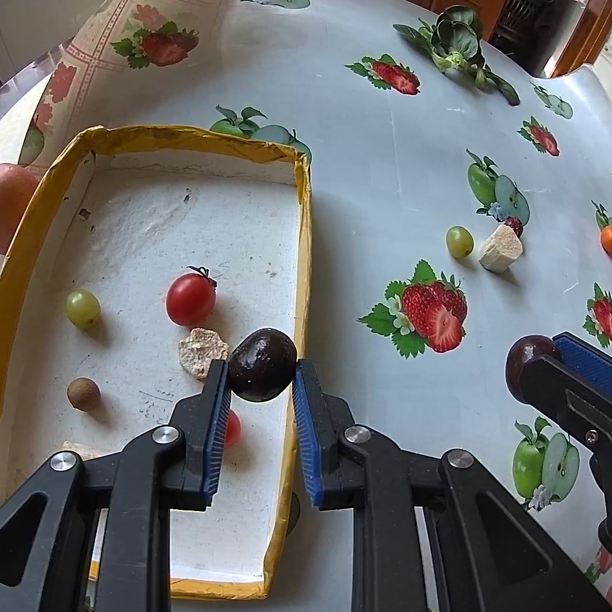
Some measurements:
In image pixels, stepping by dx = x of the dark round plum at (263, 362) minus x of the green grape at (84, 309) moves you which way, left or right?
right
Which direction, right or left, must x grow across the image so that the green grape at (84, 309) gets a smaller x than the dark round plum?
right
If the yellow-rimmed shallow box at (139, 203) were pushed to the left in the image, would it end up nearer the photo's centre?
no
